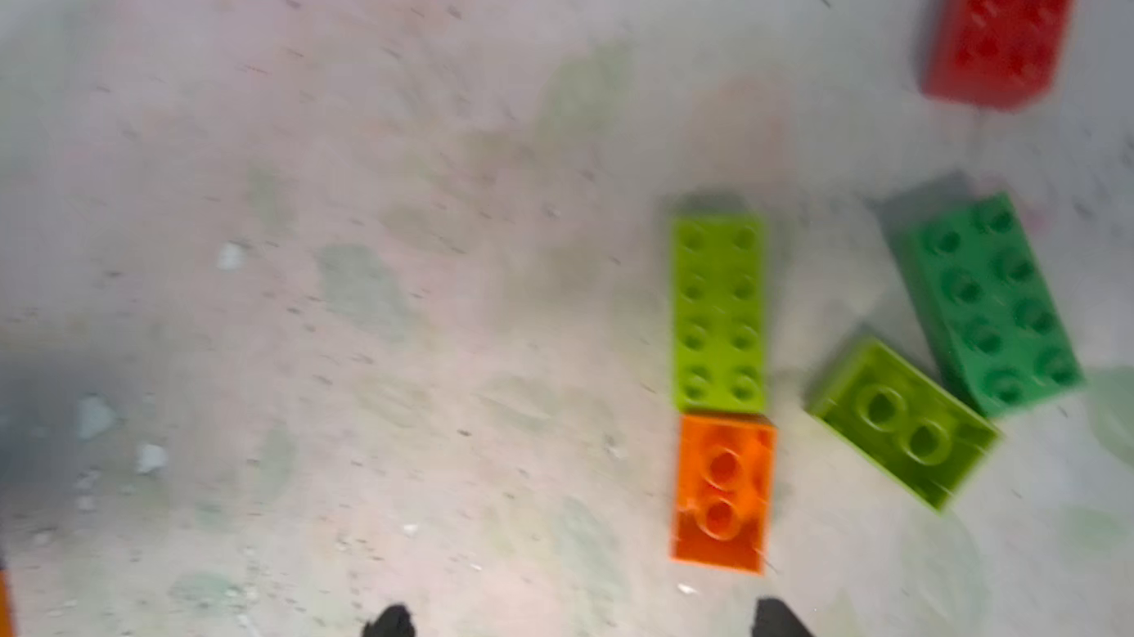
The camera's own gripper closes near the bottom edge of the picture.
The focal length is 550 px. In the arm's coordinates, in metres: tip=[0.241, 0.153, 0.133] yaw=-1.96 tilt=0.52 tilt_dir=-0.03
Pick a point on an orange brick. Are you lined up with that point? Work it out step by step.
Orange brick: pixel (724, 493)
Going straight down, the gripper lands at: (635, 455)
Offset right in the picture ~ 0.032 m
Offset up in the picture ~ -0.006 m
Picture right, in the arm's axes = (cos(yaw), sin(yaw)) = (cos(-1.96), sin(-1.96)) = (-0.379, -0.925)
Picture up, in the arm's axes = (-sin(yaw), cos(yaw)) = (0.925, -0.379)
Move = offset right * picture right + offset up * picture up = 0.032 * (-0.379, -0.925) + (-0.006) * (0.925, -0.379) = (-0.018, -0.027) m
New position = tip + move = (0.241, 0.153) + (-0.018, -0.027) = (0.223, 0.126) m
Distance to move = sqrt((-0.018)**2 + (-0.027)**2) = 0.032 m
Lined up (within 0.02 m)? 0.032 >= 0.02, so no
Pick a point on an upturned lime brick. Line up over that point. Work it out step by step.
Upturned lime brick: pixel (902, 421)
Going straight down, the gripper lands at: (635, 455)
Offset right in the picture ~ 0.088 m
Offset up in the picture ~ 0.019 m
Picture right, in the arm's axes = (cos(yaw), sin(yaw)) = (cos(-1.96), sin(-1.96)) = (-0.379, -0.925)
Picture up, in the arm's axes = (-sin(yaw), cos(yaw)) = (0.925, -0.379)
Move = offset right * picture right + offset up * picture up = 0.088 * (-0.379, -0.925) + 0.019 * (0.925, -0.379) = (-0.016, -0.089) m
New position = tip + move = (0.241, 0.153) + (-0.016, -0.089) = (0.225, 0.064) m
Distance to move = sqrt((-0.016)**2 + (-0.089)**2) = 0.090 m
Lined up already (within 0.02 m)? 0.090 >= 0.02, so no
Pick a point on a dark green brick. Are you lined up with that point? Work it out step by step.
Dark green brick: pixel (991, 305)
Going straight down, the gripper lands at: (635, 455)
Offset right in the picture ~ 0.115 m
Offset up in the picture ~ 0.055 m
Picture right, in the arm's axes = (cos(yaw), sin(yaw)) = (cos(-1.96), sin(-1.96)) = (-0.379, -0.925)
Picture up, in the arm's axes = (-sin(yaw), cos(yaw)) = (0.925, -0.379)
Move = offset right * picture right + offset up * picture up = 0.115 * (-0.379, -0.925) + 0.055 * (0.925, -0.379) = (0.007, -0.127) m
New position = tip + move = (0.241, 0.153) + (0.007, -0.127) = (0.248, 0.026) m
Distance to move = sqrt(0.007**2 + (-0.127)**2) = 0.127 m
Lined up (within 0.02 m)? 0.127 >= 0.02, so no
